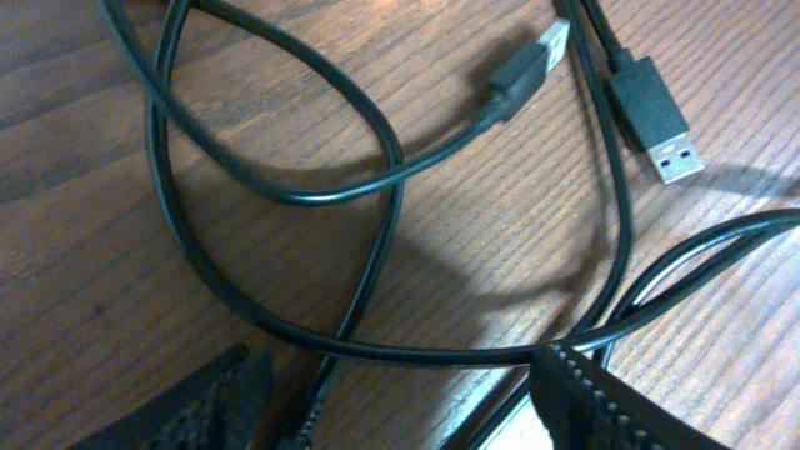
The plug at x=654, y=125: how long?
44 mm
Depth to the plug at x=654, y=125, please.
128 mm
